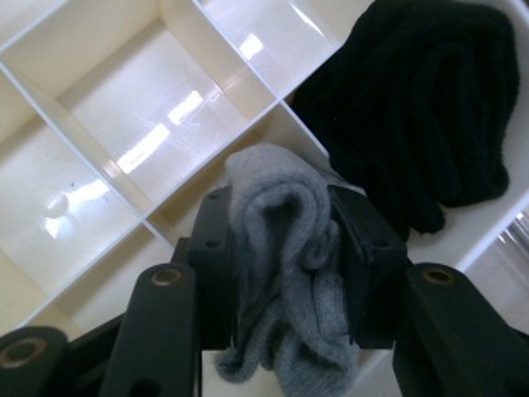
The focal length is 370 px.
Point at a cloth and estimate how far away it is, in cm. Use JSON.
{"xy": [404, 103], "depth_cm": 10.6}
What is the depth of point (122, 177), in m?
0.152
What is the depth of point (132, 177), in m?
0.157
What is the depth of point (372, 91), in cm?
11.4
